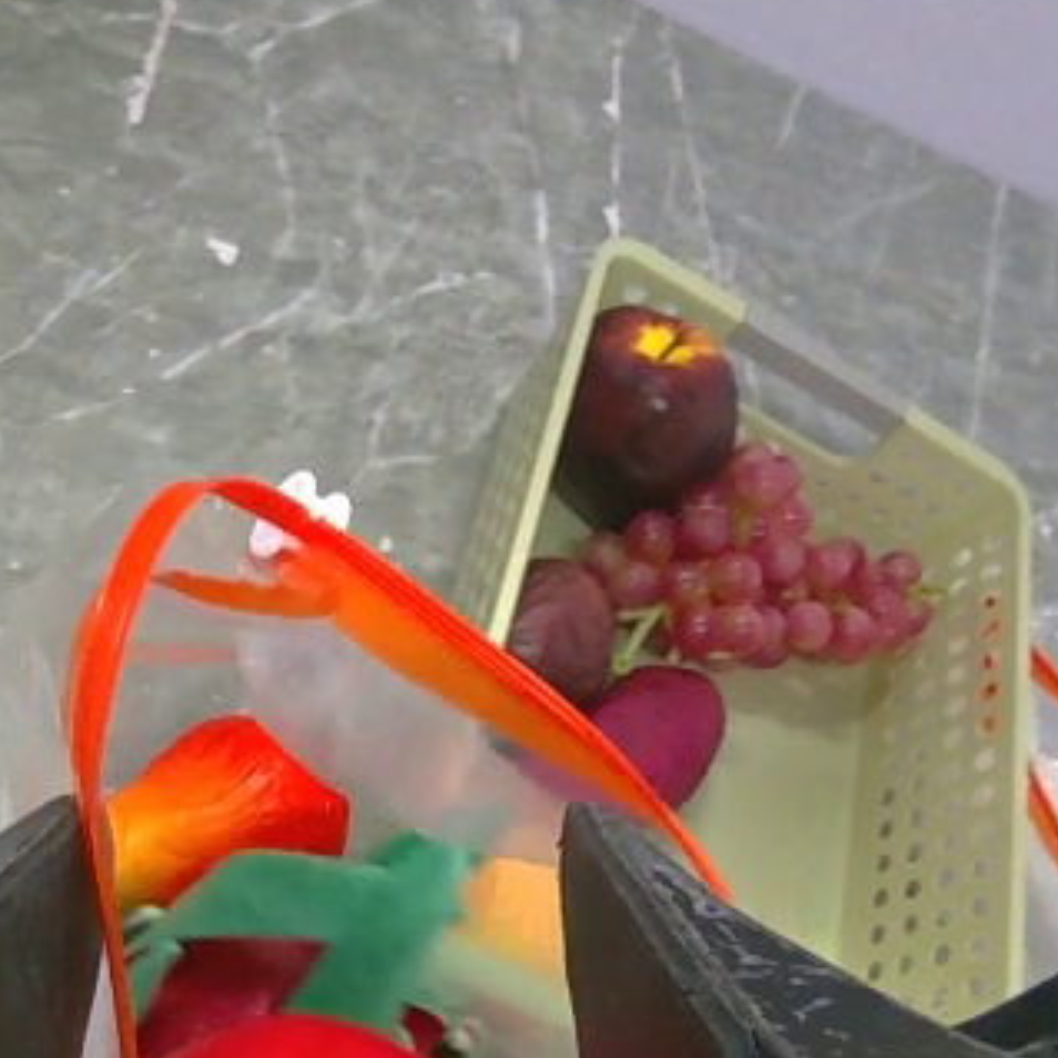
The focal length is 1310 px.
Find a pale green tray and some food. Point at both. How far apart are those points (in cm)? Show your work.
Pale green tray: pixel (860, 810), depth ≈ 52.3 cm
Food: pixel (650, 420), depth ≈ 46.1 cm
Gap across the image ≈ 17.4 cm
Depth gap = 52.3 - 46.1 = 6.2 cm
Straight-line distance = sqrt(gap across the image^2 + depth gap^2) = sqrt(17.4^2 + 6.2^2) = 18.5 cm
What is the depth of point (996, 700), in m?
0.48
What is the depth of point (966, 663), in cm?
50.0
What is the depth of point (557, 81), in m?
0.64
